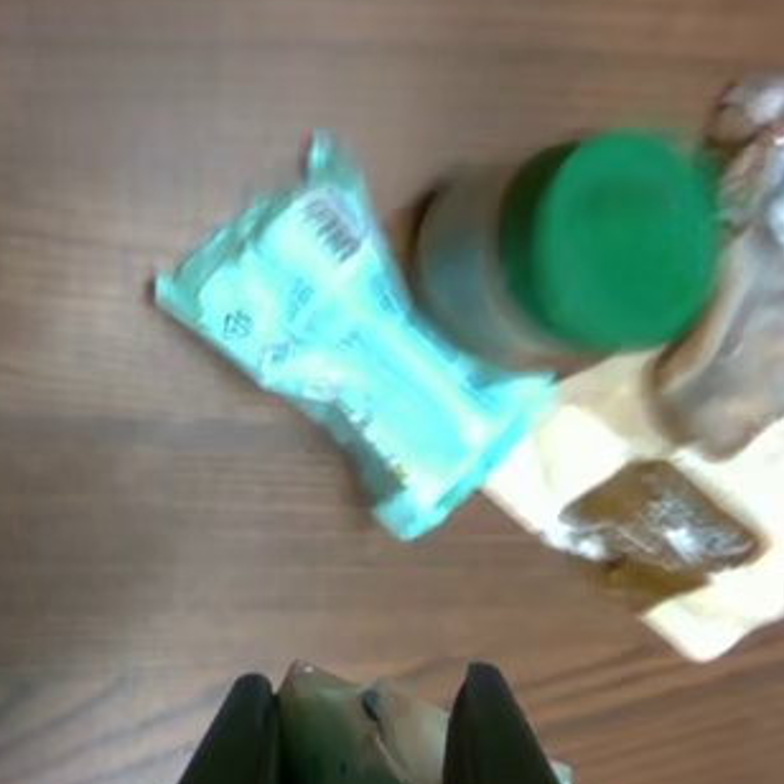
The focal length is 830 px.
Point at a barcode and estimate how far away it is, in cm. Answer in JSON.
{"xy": [327, 217], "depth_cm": 27.2}
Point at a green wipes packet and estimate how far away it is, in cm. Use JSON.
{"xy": [288, 291], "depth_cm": 26.8}
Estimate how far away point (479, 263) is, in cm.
25.7
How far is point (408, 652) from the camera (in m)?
0.33
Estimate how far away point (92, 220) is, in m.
0.27
